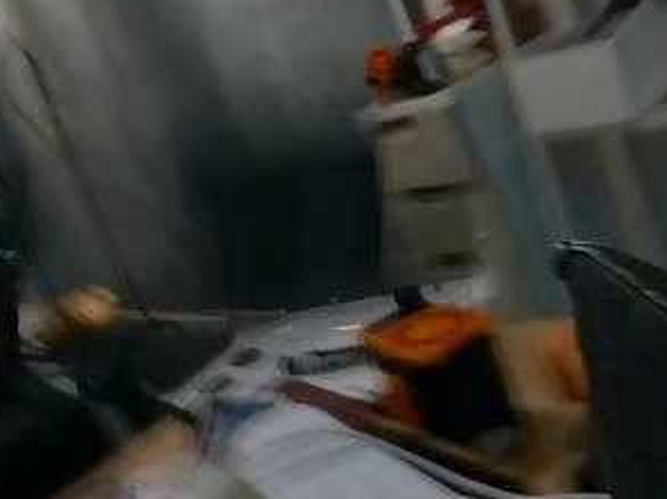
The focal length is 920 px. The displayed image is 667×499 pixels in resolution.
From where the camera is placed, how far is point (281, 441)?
25.19 inches

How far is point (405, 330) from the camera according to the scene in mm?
655

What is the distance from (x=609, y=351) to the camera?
0.100 m

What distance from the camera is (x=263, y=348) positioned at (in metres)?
0.896

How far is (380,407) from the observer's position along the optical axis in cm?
65.5

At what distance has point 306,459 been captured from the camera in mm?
601

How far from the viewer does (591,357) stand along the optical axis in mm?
104

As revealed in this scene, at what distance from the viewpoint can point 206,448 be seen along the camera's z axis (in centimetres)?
80.3

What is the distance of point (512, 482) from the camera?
0.561 metres
